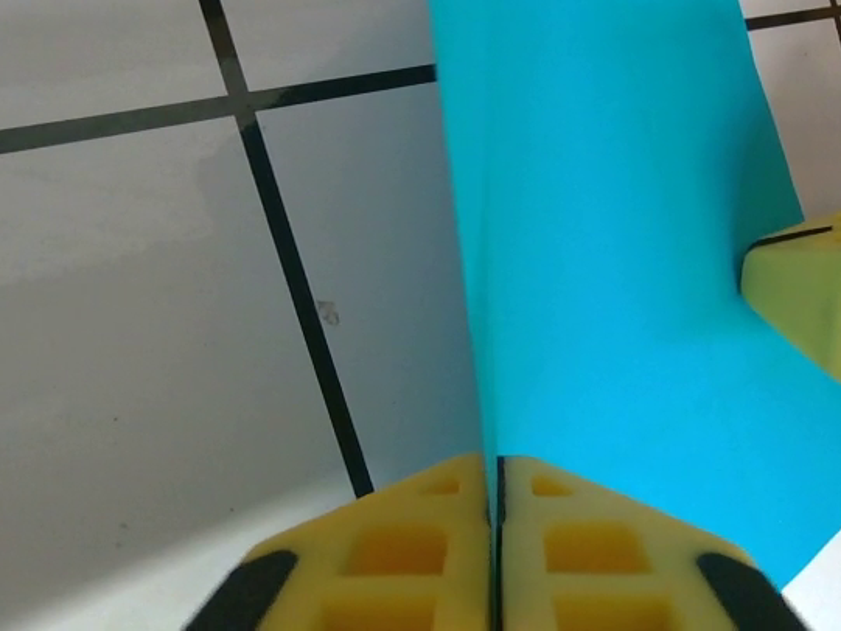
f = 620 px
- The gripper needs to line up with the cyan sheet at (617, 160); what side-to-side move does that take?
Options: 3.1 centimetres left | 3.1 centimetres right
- 3.1 centimetres right
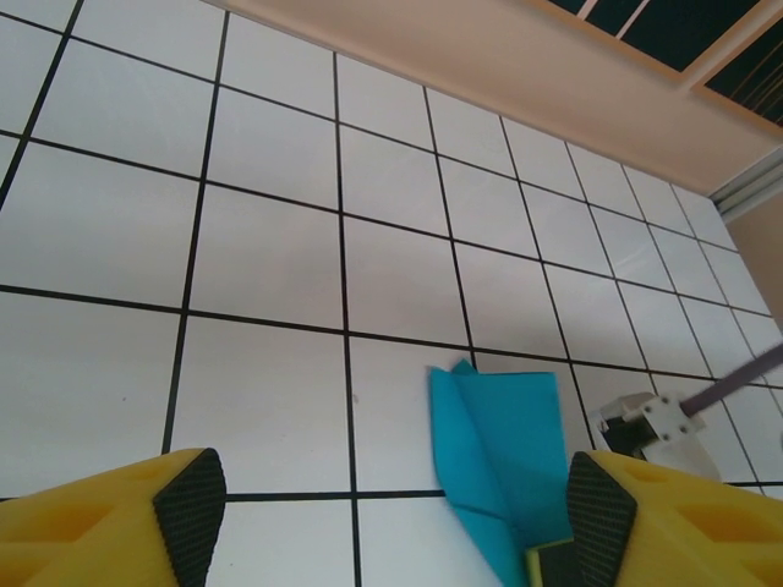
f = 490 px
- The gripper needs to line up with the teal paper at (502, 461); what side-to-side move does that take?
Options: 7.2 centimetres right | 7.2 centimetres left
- 7.2 centimetres right
